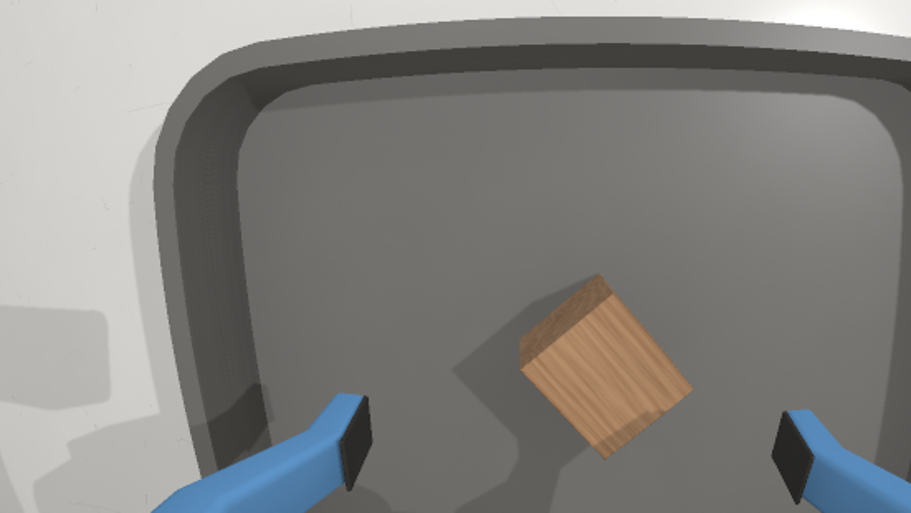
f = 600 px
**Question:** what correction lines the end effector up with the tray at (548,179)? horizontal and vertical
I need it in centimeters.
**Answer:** left by 0.8; up by 4.6

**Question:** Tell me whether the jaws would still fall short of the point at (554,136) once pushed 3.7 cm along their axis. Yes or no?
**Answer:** Yes

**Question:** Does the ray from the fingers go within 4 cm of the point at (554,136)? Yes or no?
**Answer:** No

